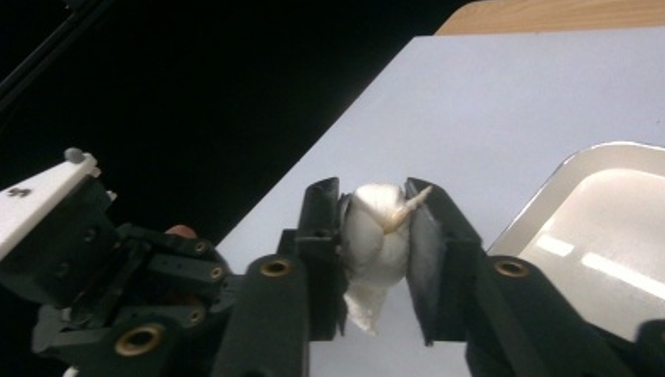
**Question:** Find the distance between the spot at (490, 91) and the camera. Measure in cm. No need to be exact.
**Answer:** 36 centimeters

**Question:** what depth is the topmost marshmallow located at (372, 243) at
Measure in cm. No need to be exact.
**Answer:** 9 centimeters

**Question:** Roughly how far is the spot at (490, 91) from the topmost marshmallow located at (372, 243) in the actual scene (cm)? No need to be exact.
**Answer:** 33 centimeters

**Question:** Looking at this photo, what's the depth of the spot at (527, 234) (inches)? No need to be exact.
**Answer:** 9 inches

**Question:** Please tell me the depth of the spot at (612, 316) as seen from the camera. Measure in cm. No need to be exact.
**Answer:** 19 centimeters

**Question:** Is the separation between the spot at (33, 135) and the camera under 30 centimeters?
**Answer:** no

